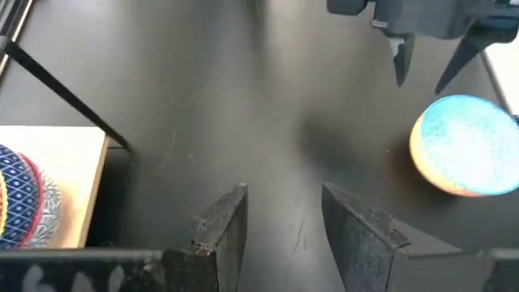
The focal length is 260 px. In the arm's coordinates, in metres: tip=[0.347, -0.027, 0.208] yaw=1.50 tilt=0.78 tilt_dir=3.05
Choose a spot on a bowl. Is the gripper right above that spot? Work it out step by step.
Bowl: pixel (464, 141)
Where the gripper would land: (268, 242)
Offset right in the picture ≈ 0.247 m
Offset up in the picture ≈ 0.116 m
Picture right, in the arm's axes = (cos(yaw), sin(yaw)) = (cos(1.50), sin(1.50)) = (0.071, 0.997)
Picture up, in the arm's axes = (-sin(yaw), cos(yaw)) = (-0.997, 0.071)
Move = offset right · picture right + offset up · picture up = 0.247 · (0.071, 0.997) + 0.116 · (-0.997, 0.071) = (-0.098, 0.254) m
Goal = tip + move = (0.347, -0.027) + (-0.098, 0.254) = (0.249, 0.227) m
Length of the move = √((-0.098)² + 0.254²) = 0.272 m
Lined up (within 0.02 m)? 0.272 ≥ 0.02, so no
